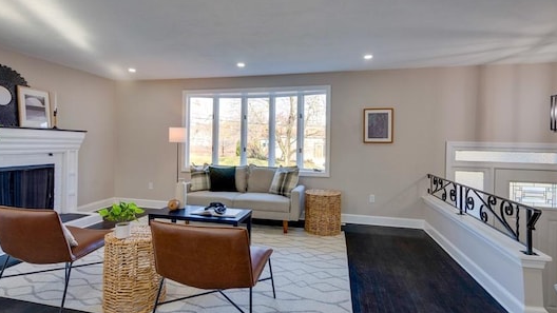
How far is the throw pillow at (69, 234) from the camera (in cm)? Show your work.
Edges: (61, 223), (76, 247)
Actual span: about 21.3 cm
Span in the image = sqrt((76 - 61)^2 + (247 - 223)^2) = 28 px
Focal length: about 310 px
Distance from the camera = focal length * actual span / span in the image = 310 * 21.3 / 28 = 235.8 cm
